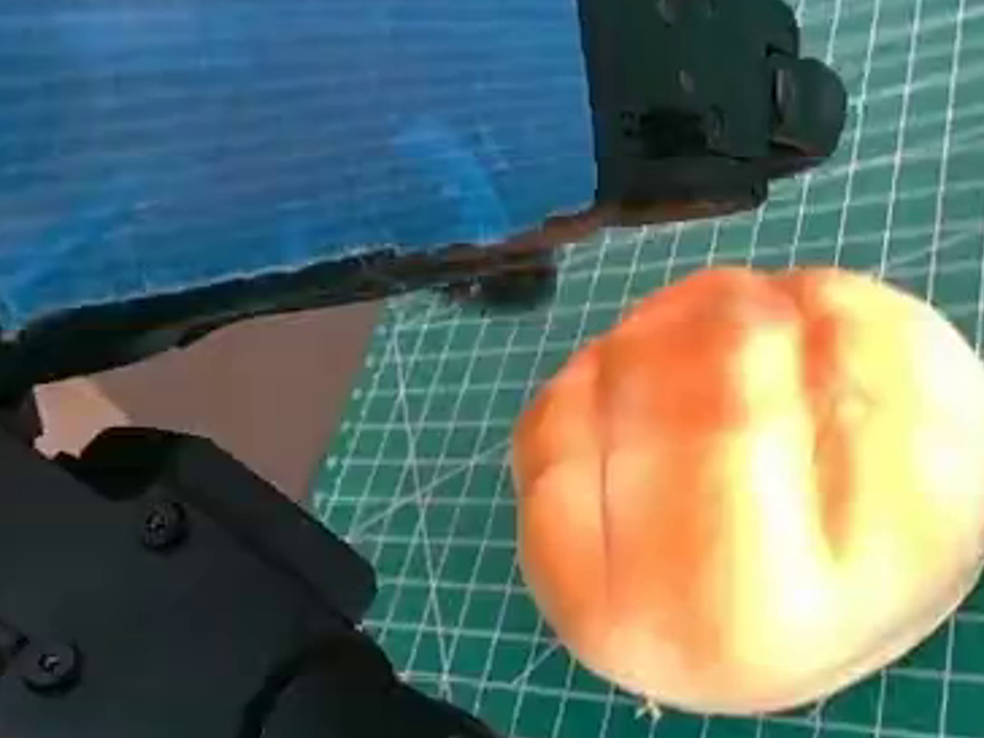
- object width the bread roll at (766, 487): 7.5 cm
